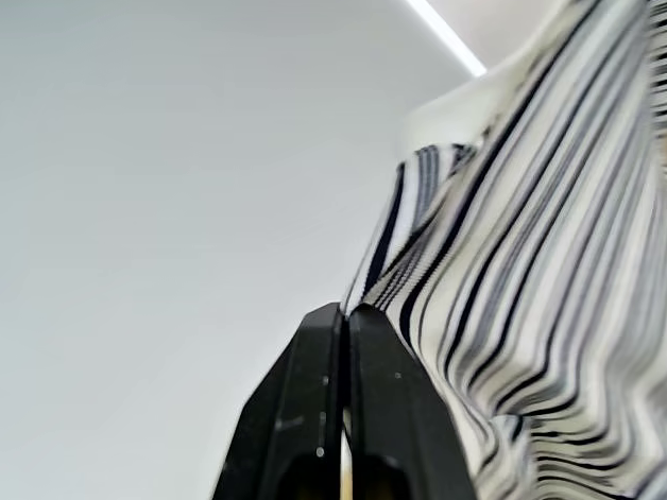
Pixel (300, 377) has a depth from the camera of 6.3 cm.
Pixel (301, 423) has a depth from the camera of 5.6 cm.
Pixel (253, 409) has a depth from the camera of 5.9 cm.
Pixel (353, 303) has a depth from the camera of 12.3 cm.
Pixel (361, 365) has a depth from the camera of 6.4 cm.
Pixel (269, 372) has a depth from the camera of 6.5 cm.
